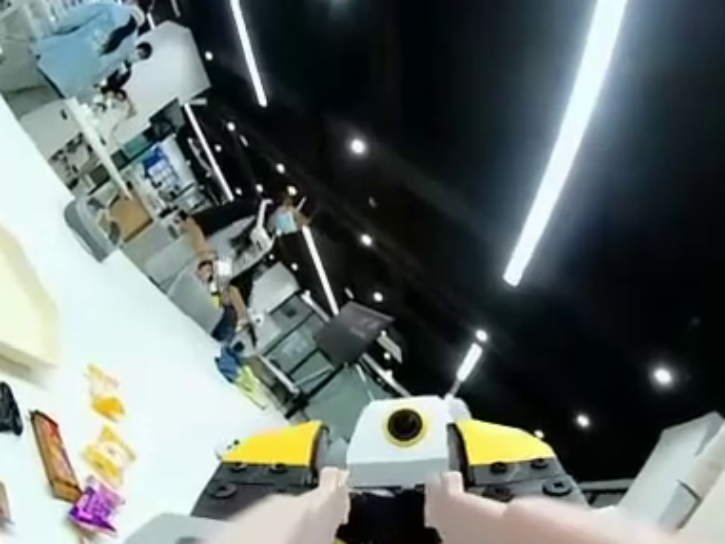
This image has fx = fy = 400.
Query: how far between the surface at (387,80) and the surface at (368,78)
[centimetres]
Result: 20.0
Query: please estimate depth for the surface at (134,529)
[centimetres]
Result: 27.5
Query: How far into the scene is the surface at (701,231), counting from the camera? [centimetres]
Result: 158.9
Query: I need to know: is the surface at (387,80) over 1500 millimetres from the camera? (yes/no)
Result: Yes.
